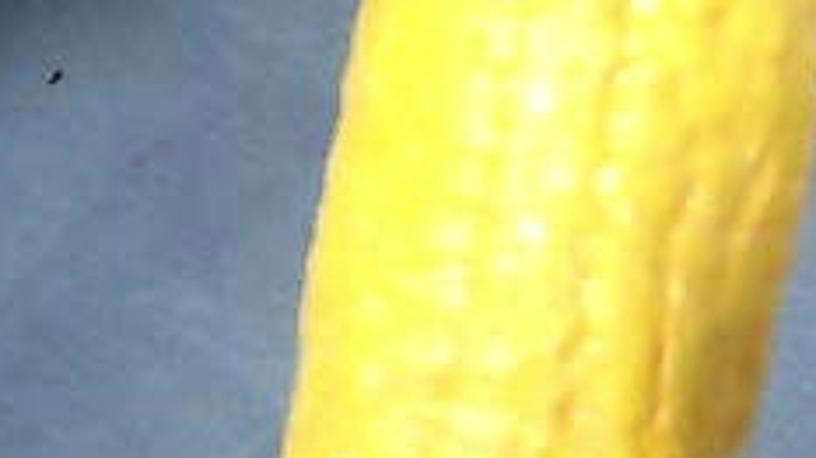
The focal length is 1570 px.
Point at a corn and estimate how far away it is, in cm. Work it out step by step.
Pixel: (569, 246)
Endpoints: (309, 265), (767, 348)
Size in pixels = √((767 - 309)² + (348 - 265)²) = 465 px
Real size ≈ 3.5 cm
Distance = focal length × real size / size in pixels = 1570 × 3.5 / 465 = 11.8 cm
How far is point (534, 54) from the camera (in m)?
0.108
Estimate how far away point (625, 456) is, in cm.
11.0
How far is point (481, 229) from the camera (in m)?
0.109
